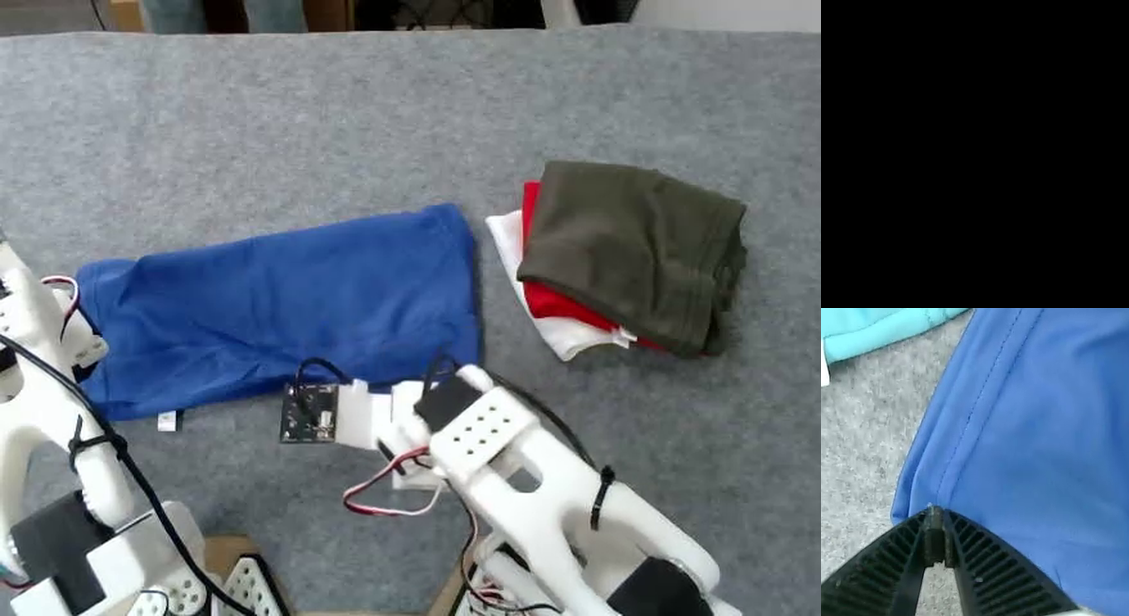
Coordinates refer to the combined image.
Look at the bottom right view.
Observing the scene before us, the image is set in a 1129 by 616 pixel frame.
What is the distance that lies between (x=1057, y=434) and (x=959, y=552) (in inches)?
2.78

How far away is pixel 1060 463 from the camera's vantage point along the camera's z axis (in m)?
0.157

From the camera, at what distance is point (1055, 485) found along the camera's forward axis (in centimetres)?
15.9

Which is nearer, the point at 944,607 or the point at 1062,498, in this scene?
the point at 1062,498

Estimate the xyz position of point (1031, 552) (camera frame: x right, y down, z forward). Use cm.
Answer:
(2.4, 3.9, 16.5)

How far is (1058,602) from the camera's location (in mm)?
87

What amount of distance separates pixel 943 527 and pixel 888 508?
0.061m

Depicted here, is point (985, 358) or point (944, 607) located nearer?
point (985, 358)

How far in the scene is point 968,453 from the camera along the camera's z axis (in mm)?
152

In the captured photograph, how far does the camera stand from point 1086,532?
16.5 centimetres

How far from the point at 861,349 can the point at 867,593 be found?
0.094 meters

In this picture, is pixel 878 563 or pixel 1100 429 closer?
pixel 878 563

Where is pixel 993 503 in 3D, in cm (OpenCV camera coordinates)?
(0.8, 1.7, 15.9)

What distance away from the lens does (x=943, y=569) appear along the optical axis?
0.183m

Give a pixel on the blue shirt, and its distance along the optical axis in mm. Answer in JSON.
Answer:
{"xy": [1099, 423], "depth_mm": 151}

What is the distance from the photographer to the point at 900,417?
15.8 cm

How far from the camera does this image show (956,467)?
0.153 metres

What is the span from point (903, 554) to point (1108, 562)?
10.2 centimetres
